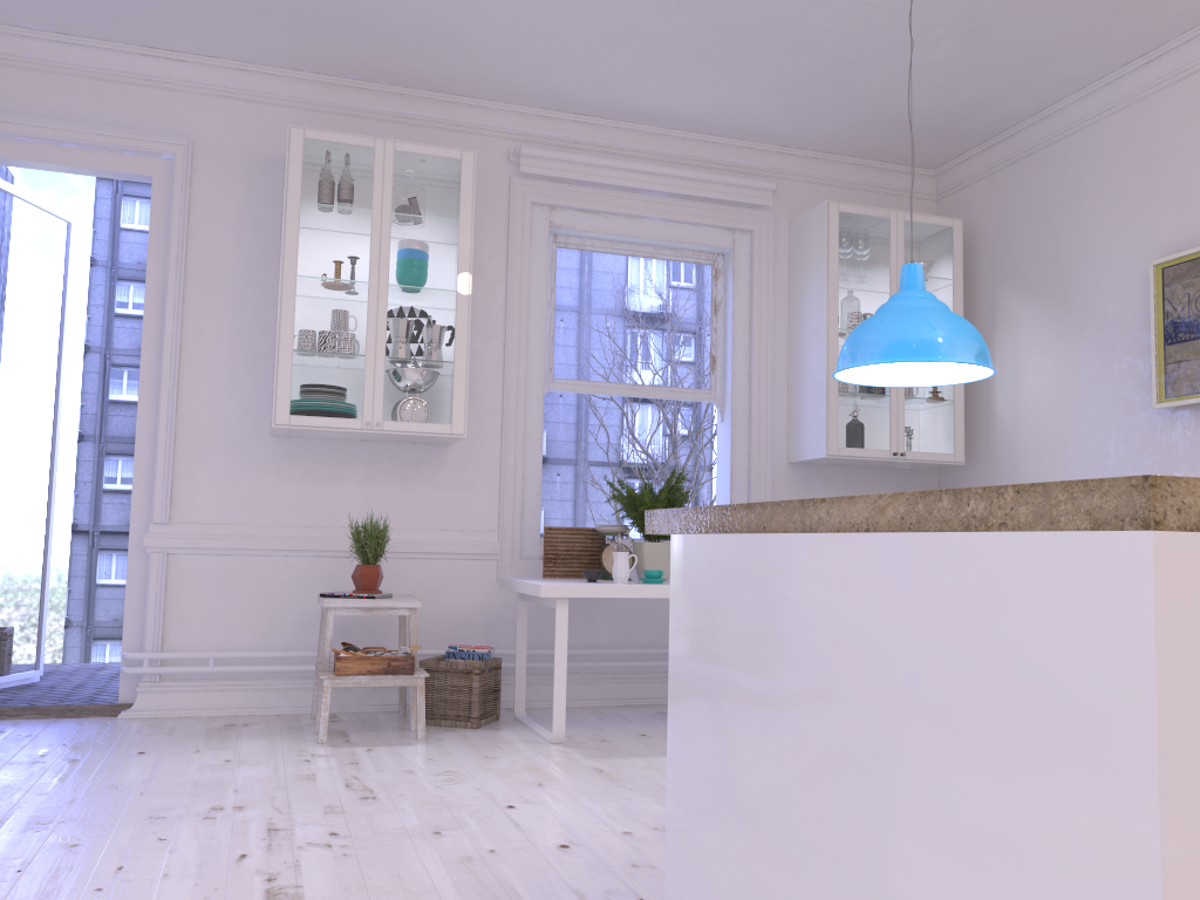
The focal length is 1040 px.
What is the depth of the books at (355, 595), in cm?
434.4
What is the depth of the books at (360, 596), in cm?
434.3
